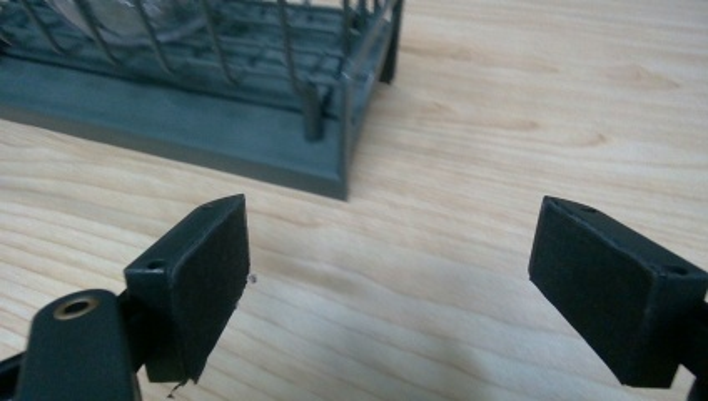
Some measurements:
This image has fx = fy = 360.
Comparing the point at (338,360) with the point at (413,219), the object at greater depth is the point at (413,219).
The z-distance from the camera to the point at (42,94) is 183 millimetres.
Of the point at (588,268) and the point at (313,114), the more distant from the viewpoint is the point at (313,114).
